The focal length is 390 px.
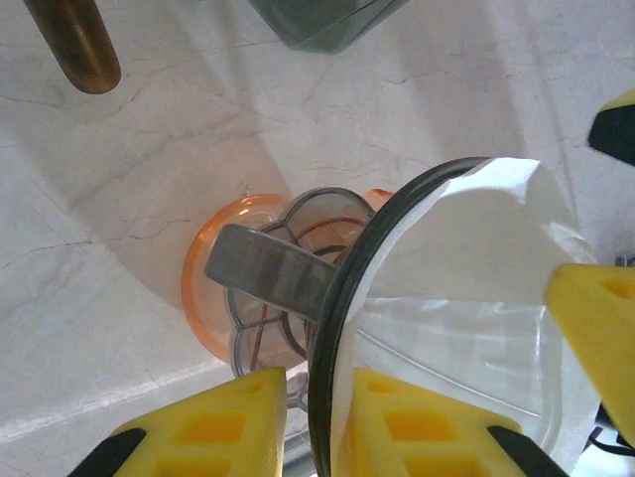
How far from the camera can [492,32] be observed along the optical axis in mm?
356

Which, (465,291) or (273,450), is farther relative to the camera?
(465,291)

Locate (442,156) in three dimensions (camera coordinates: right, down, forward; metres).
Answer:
(0.110, -0.070, 0.328)

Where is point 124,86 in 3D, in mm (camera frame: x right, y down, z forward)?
(-98, -80, 202)

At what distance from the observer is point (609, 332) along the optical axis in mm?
82

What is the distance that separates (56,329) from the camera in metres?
0.190

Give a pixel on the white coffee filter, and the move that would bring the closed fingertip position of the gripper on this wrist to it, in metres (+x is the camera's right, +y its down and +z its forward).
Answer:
(476, 238), offset (0.048, -0.035, 0.022)

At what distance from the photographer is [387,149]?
0.972 feet

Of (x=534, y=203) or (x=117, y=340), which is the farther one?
(x=117, y=340)

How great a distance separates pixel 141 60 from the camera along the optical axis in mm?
205

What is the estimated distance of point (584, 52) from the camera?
0.443 m

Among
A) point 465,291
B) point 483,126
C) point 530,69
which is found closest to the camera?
point 465,291

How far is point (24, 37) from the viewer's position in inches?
7.06

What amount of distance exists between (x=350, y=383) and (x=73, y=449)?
7.54 inches

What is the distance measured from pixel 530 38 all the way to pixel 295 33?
0.283 meters

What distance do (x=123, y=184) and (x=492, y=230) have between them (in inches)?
7.03

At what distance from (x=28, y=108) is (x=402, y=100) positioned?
242mm

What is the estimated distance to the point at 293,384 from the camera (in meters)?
0.153
